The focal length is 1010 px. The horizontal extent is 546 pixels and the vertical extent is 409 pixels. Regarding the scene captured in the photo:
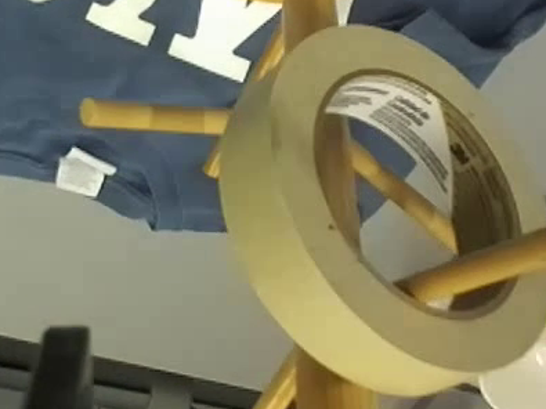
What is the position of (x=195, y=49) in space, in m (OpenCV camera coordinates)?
(-0.048, -0.095, 0.623)

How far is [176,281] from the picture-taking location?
785mm

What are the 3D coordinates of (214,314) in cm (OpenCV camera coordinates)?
(-4.8, 8.9, 81.6)

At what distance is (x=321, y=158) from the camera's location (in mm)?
302

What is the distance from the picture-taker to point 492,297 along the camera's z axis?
0.306 meters

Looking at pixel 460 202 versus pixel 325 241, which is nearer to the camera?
pixel 325 241

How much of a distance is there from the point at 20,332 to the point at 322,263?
62.0 centimetres

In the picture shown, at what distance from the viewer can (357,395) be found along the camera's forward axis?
291mm

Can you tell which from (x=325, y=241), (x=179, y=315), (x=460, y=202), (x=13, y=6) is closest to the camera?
(x=325, y=241)

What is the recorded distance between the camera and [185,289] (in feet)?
2.600

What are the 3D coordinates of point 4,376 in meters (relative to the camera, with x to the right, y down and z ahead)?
(-0.478, 0.307, 1.761)

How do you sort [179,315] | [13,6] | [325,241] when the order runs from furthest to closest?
[179,315] > [13,6] > [325,241]

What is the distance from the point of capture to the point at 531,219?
33.6 centimetres

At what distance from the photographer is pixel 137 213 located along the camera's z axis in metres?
0.713

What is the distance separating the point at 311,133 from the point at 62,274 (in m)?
0.523

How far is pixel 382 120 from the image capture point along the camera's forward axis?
13.99 inches

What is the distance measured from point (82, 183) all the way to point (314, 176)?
1.407 feet

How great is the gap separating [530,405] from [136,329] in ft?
1.030

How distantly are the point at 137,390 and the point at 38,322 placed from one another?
28.0 centimetres

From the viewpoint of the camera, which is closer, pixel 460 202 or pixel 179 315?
pixel 460 202

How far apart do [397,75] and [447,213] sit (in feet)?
0.211

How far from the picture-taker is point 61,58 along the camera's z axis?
629 mm
